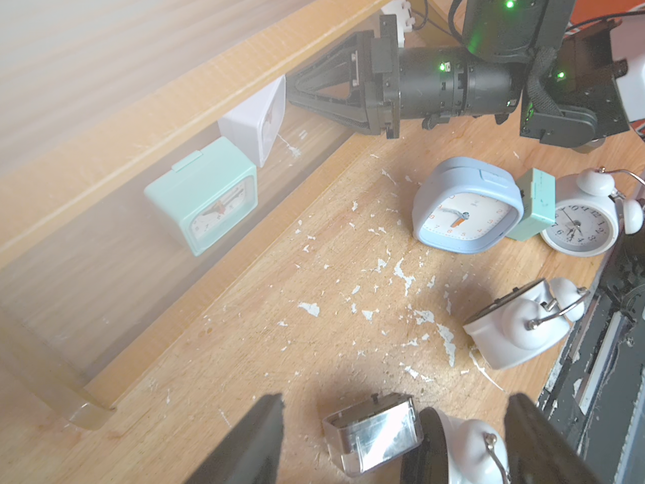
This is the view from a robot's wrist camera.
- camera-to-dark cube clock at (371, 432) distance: 23 centimetres
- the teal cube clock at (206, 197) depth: 22 centimetres
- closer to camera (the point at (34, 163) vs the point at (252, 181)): the point at (34, 163)
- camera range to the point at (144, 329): 27 centimetres
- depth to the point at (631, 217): 30 centimetres
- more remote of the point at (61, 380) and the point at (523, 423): the point at (61, 380)
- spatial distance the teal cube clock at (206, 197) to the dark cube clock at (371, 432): 18 centimetres
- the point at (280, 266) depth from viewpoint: 30 centimetres
